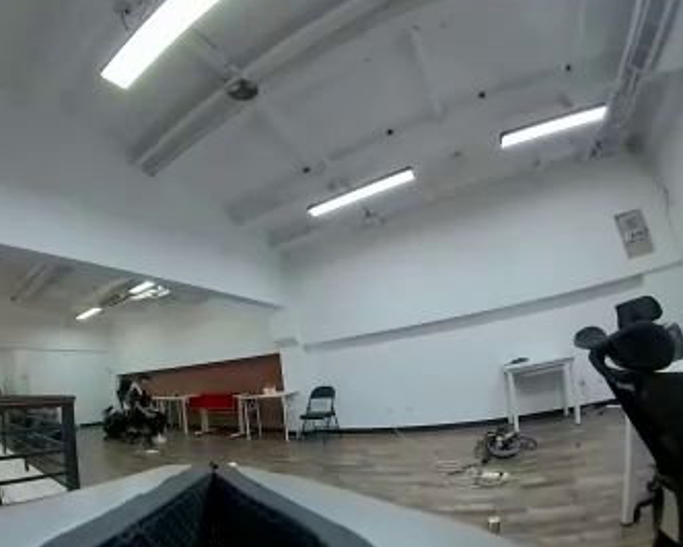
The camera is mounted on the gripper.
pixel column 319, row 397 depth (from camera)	458.4 centimeters
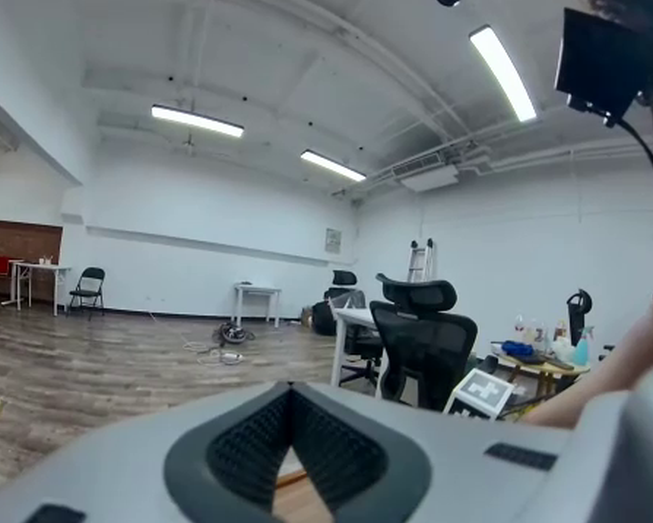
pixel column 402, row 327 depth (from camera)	96.4 centimeters
